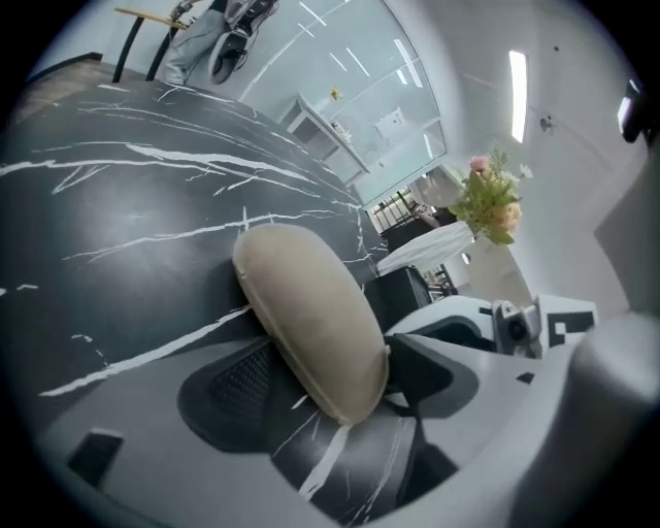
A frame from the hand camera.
Input: how far the case at (308, 315) from the spot at pixel (416, 294)
(in centimetres) Just the number.
Output: 22.8
Input: Depth reading at the case at (308, 315)? (in centimetres) Just the number.
Output: 7.7
Input: quick check: the spot at pixel (213, 157) or the spot at pixel (352, 355) closer to cam?
Output: spot at pixel (352, 355)
